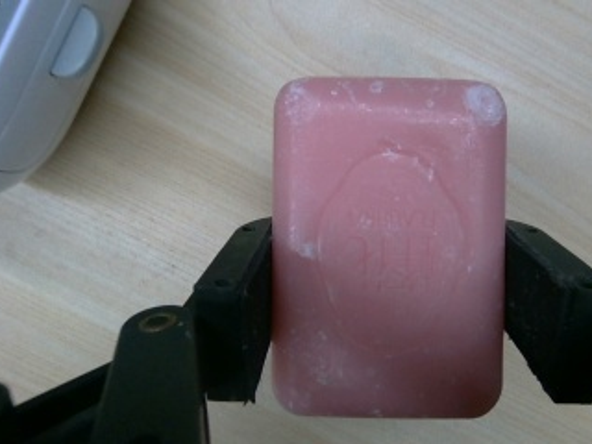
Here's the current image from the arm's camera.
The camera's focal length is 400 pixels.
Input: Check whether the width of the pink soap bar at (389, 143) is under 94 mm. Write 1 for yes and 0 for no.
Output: 1
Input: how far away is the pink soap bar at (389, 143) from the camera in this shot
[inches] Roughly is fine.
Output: Around 3 in.
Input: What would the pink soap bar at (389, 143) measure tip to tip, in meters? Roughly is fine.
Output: Around 0.07 m.
